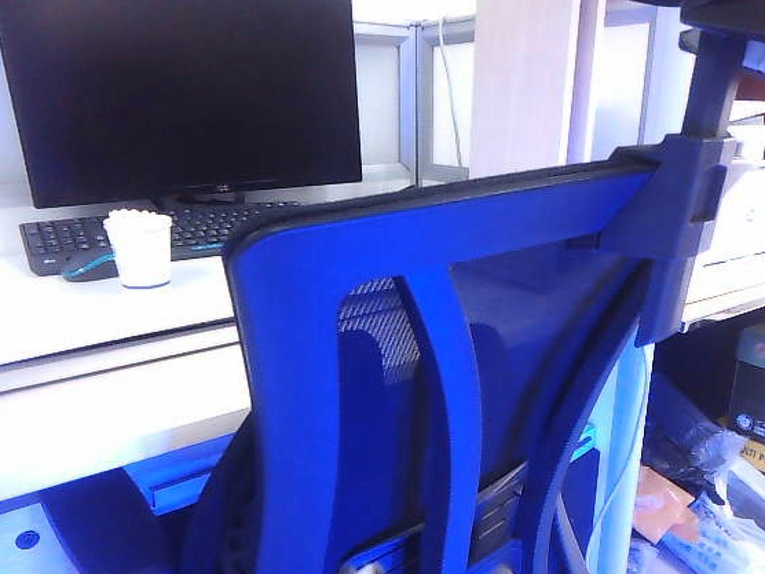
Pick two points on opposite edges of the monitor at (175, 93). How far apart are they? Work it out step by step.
True size: about 54.5 cm
Edge pixels: (13, 103), (355, 82)
Size in the image = sqrt((355 - 13)^2 + (103 - 82)^2) = 343 px
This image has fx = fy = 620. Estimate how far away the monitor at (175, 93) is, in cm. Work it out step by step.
Depth = focal length * true size / size in the image = 620 * 54.5 / 343 = 98.5 cm
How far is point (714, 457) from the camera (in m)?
1.481
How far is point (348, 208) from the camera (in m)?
0.294
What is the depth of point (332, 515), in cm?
46.3
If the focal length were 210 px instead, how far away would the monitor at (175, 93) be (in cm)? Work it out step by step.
Depth = focal length * true size / size in the image = 210 * 54.5 / 343 = 33.4 cm
